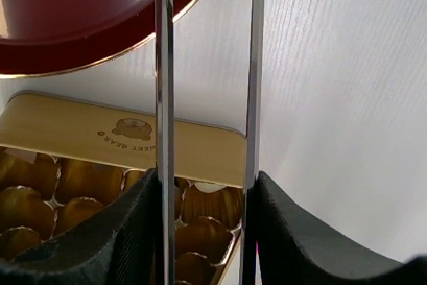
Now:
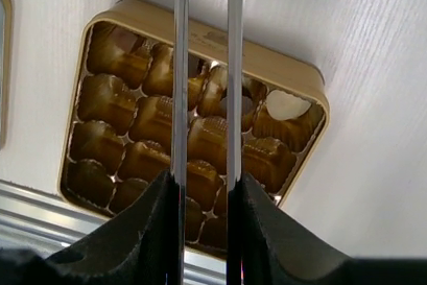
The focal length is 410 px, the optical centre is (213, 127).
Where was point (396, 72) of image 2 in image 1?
[319, 126]
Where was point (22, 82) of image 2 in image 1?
out of view
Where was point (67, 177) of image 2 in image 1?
out of view
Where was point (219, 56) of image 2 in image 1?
[130, 161]
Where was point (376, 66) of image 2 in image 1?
[299, 123]
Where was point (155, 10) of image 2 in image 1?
[54, 106]
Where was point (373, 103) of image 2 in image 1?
[301, 156]
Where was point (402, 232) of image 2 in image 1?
hidden
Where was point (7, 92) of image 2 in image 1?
out of view
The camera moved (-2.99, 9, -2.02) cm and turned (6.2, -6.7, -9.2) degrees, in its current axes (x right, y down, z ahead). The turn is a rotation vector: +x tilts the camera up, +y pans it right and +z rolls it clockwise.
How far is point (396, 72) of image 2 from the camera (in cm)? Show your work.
Same point in image 1: (319, 126)
Lens distortion: small
Corrected for the turn = (319, 126) rotated by (-6.2, 6.7, 9.2) degrees = (368, 193)
Parallax in y = 193 − 72 = 121 px
Pixels from centre = 193 − 127 = 66 px
Depth = (focal length × move down − pixels from centre × move ahead) ÷ parallax = (410 × 9 − 66 × (-2.02)) ÷ 121 = (3690 − (-133.32)) ÷ 121 = 3823.32 ÷ 121 = 31.6 cm
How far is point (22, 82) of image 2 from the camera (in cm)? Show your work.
Same point in image 1: out of view, so can't triangulate
Depth by eye ≈ 37.2 cm
